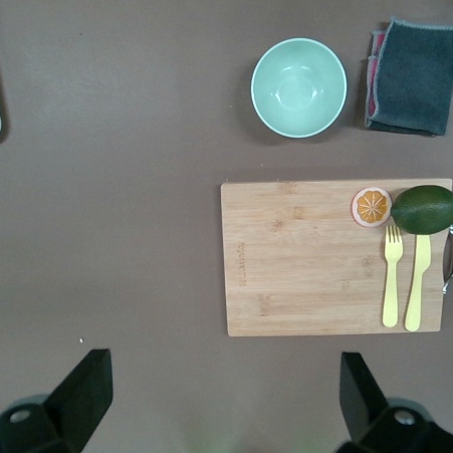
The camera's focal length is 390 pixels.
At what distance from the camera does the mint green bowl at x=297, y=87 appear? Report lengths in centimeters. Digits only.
52.4

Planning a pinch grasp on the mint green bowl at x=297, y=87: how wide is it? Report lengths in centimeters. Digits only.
12.3

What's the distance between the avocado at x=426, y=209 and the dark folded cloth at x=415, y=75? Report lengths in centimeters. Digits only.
17.8

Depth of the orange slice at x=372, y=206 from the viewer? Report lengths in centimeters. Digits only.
55.0

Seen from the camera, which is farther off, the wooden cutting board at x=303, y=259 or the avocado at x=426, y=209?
wooden cutting board

